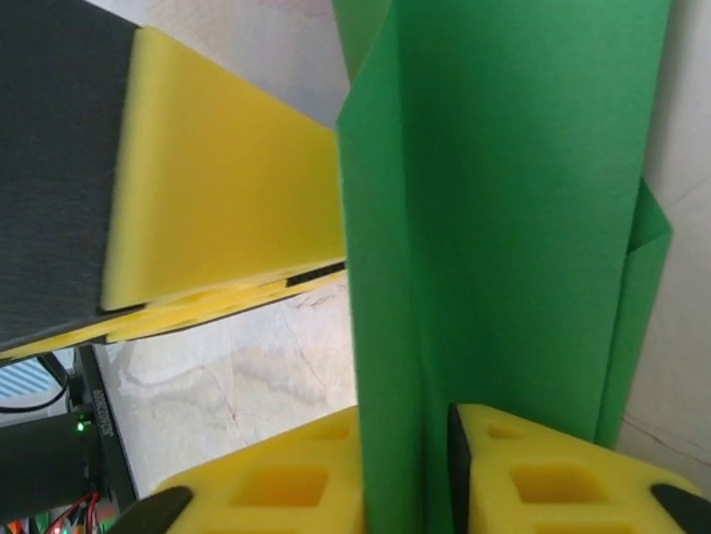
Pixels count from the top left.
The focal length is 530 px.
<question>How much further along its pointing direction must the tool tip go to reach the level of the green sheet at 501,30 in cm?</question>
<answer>roughly 2.6 centimeters</answer>
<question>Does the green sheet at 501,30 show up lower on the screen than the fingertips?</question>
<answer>no</answer>
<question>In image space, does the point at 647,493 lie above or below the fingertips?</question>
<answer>below</answer>
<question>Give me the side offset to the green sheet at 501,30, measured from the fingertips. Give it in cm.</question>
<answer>right by 1.4 centimeters</answer>
